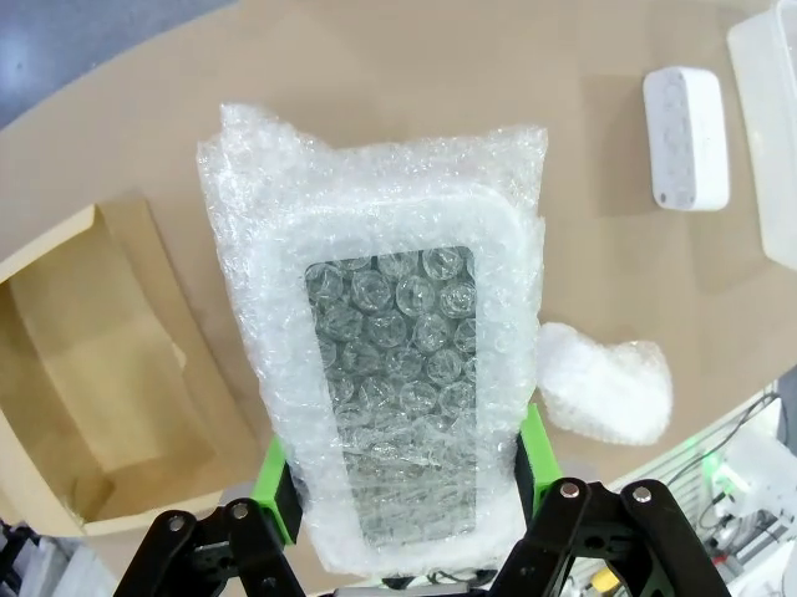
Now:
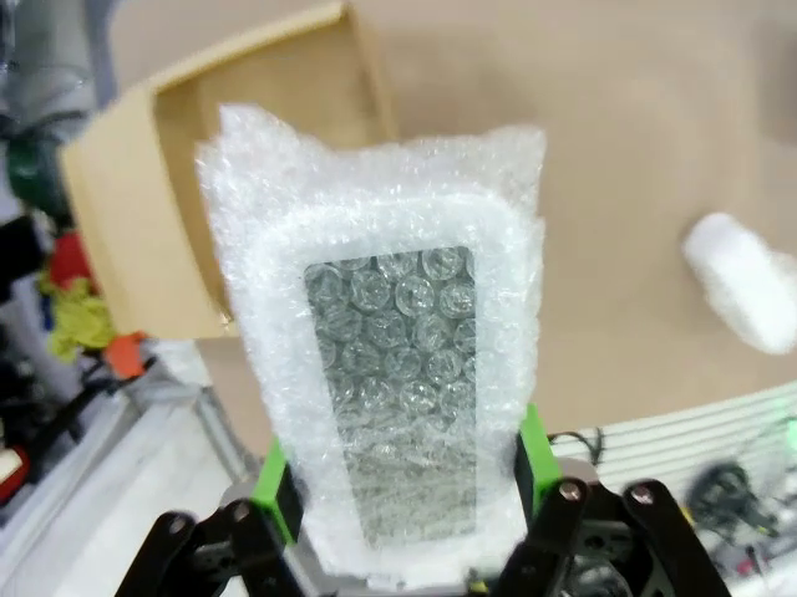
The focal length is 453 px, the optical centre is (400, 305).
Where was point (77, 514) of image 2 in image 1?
out of view
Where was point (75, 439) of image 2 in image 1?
[13, 589]
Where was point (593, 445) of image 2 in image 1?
hidden
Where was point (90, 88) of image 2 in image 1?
out of view
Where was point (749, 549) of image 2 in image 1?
hidden
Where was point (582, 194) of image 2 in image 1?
hidden
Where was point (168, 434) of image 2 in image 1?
[98, 577]
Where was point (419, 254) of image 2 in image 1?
moved
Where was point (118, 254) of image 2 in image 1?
out of view
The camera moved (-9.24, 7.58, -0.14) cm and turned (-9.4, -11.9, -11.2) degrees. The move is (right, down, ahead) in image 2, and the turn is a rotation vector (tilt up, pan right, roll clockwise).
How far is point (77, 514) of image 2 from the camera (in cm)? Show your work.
Same point in image 1: out of view, so can't triangulate
Depth ~ 107.9 cm
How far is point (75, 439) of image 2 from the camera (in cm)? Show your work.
Same point in image 1: (13, 589)
Lens distortion: too large to triangulate
Depth ~ 169.1 cm
